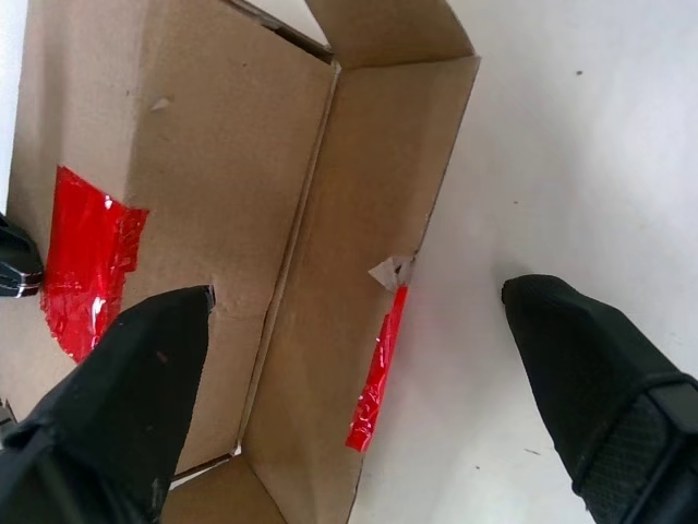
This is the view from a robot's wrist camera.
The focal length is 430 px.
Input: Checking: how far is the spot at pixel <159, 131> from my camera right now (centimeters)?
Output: 9.1 centimeters
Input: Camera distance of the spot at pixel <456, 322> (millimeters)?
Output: 109 millimeters
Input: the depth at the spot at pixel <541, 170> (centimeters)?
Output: 9.9 centimeters
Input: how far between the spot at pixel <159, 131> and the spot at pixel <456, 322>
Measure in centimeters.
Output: 8.2 centimeters
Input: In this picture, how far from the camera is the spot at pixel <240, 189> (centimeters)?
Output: 11.3 centimeters
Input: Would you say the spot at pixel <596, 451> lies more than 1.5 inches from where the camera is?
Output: yes
